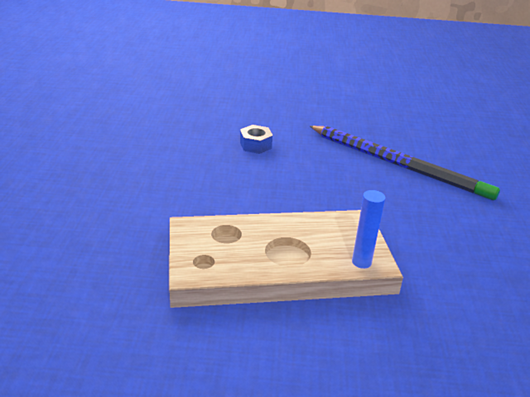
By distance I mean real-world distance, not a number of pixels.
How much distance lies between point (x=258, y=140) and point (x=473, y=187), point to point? 13.5 centimetres
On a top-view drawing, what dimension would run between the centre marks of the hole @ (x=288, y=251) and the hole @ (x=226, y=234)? 3.2 centimetres
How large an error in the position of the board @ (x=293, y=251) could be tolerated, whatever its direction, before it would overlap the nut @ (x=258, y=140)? 8.2 centimetres
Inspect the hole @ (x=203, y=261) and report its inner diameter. 1.0 centimetres
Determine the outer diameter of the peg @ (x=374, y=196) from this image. 0.9 centimetres
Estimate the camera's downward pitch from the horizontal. 34 degrees
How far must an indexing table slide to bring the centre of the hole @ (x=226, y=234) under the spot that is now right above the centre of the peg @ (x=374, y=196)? 6.7 centimetres
